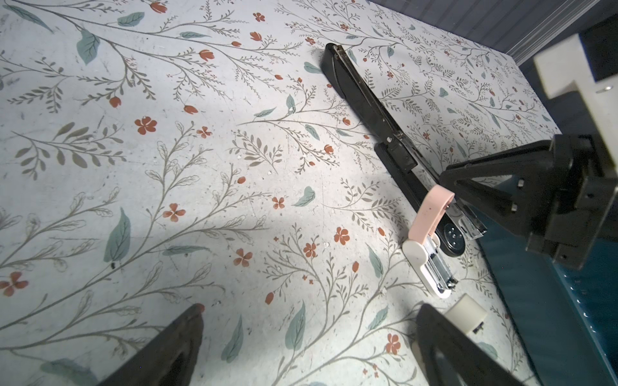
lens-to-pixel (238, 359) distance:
15 cm
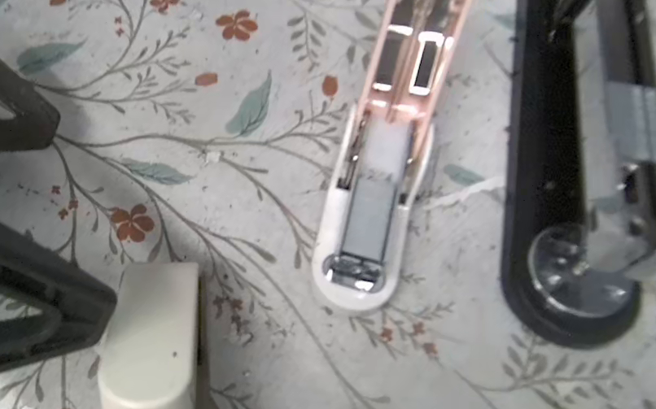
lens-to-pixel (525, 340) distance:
20 cm
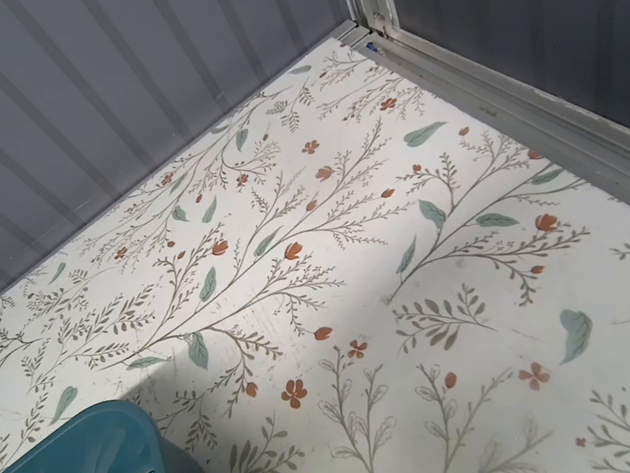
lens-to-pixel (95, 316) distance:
38 cm
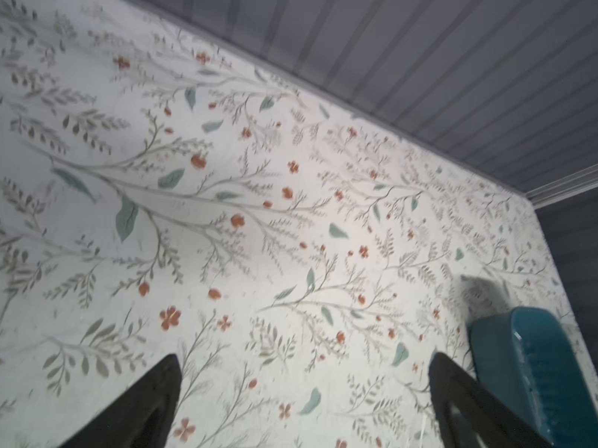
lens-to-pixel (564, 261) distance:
65 cm
